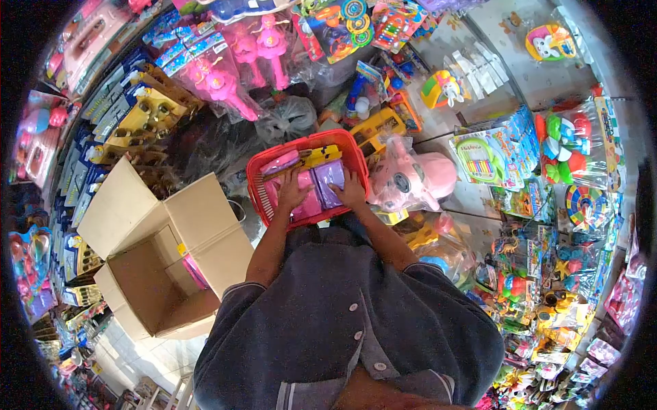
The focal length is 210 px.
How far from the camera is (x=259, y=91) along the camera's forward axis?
42.47 inches

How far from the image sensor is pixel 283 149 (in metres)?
0.703

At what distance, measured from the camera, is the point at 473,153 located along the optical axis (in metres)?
0.605

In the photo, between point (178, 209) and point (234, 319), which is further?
point (178, 209)

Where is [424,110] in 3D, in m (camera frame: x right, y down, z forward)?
(0.552, -0.593, 1.048)

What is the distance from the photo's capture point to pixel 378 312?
0.242 metres

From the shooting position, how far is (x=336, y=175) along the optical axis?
2.417 ft

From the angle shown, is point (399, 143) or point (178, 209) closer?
point (178, 209)

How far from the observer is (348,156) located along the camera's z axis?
75.1 centimetres

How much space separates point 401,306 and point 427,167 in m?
0.874

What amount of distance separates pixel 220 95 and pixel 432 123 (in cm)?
112.2

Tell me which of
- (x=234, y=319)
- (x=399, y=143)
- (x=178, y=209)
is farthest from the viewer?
(x=399, y=143)

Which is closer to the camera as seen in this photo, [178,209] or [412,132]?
[178,209]

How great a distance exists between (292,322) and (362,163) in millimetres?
612

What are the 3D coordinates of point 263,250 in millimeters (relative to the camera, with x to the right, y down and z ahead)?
(-164, 95, 488)

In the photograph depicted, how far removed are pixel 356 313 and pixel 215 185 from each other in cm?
45.7

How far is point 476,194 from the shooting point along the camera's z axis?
3.633 ft

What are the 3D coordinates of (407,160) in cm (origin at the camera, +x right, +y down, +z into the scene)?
(30.3, -20.0, 77.7)

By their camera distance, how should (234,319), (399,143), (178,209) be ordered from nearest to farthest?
1. (234,319)
2. (178,209)
3. (399,143)

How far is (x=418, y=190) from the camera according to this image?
77.5cm

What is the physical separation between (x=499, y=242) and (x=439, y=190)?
0.422m

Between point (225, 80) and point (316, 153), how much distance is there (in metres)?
0.509

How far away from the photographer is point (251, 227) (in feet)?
4.898
